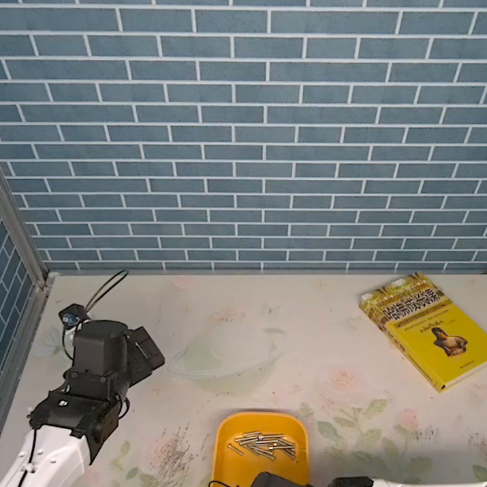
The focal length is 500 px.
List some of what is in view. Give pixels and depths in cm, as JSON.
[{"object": "yellow paperback book", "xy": [449, 348], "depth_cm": 105.4}]
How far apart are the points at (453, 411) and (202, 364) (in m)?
0.523
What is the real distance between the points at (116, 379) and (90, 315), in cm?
12.5
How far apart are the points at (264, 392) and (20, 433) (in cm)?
47.5
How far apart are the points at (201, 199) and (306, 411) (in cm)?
51.1
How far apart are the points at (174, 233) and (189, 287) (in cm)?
13.1
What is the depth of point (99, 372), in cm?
61.0
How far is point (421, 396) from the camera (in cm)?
101.9
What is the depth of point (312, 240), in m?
1.193
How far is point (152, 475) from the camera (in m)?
0.908
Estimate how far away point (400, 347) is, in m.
1.080
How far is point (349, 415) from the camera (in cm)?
99.4
